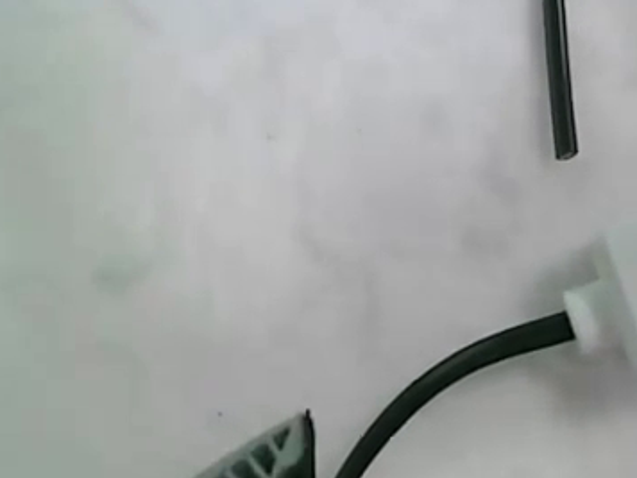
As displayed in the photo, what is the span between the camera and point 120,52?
0.173 m

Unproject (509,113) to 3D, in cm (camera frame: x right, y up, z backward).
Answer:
(3.6, 2.3, -15.1)

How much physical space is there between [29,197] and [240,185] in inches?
1.85

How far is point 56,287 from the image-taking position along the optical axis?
172mm

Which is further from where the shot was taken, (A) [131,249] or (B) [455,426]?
(A) [131,249]

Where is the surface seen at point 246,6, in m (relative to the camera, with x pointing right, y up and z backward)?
(-0.014, 0.046, -0.167)

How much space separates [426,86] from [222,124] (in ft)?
0.136

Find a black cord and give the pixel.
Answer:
[380, 425]

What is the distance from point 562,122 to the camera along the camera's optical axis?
0.145 metres

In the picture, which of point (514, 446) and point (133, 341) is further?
point (133, 341)

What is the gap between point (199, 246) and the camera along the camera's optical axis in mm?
164

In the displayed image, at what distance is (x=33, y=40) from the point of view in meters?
0.179

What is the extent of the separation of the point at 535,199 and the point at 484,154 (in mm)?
13

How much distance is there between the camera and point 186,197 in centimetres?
16.6

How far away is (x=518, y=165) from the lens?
149 millimetres

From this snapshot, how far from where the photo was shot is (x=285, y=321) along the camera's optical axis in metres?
0.158
